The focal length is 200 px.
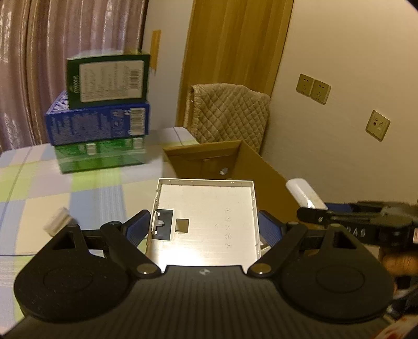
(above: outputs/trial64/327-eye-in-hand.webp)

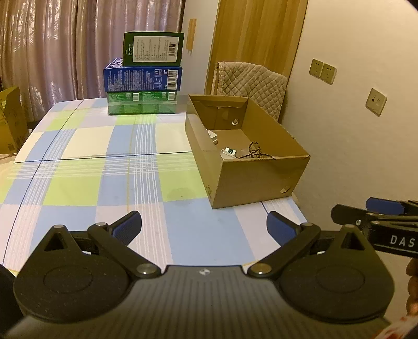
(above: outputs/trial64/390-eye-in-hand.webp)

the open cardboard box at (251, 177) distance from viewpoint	15 inches
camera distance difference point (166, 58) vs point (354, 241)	20 inches
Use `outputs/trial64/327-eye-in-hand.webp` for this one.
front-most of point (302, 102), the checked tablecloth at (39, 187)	The checked tablecloth at (39, 187)
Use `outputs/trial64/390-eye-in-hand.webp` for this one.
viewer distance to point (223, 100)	24 inches
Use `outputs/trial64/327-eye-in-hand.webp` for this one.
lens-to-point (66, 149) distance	17 inches
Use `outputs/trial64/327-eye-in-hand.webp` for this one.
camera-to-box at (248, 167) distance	19 inches
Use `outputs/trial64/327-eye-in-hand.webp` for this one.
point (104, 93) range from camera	15 inches
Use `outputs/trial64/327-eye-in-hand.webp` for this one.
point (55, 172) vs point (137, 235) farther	Point (55, 172)
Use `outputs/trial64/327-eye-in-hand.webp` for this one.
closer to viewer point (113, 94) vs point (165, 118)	Point (113, 94)
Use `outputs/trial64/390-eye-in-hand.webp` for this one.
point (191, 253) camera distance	13 inches
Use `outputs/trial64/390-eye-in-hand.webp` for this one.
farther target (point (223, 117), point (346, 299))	Point (223, 117)
